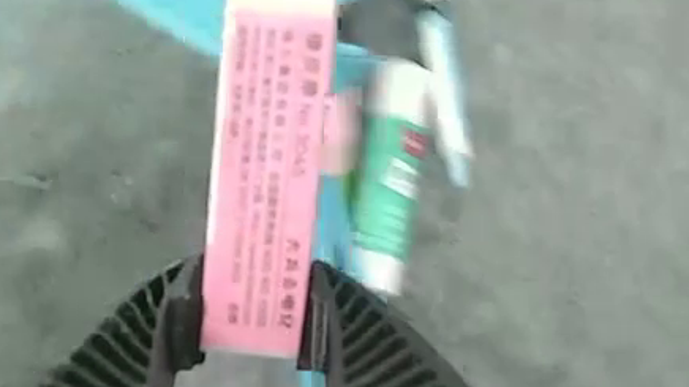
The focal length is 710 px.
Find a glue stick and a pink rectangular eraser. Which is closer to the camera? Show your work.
Glue stick: pixel (400, 86), depth ≈ 25.6 cm
Pink rectangular eraser: pixel (277, 62), depth ≈ 11.9 cm
Compare the depths: 11.9 < 25.6
Answer: pink rectangular eraser
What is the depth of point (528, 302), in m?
0.259
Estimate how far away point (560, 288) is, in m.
0.262
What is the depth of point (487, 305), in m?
0.256
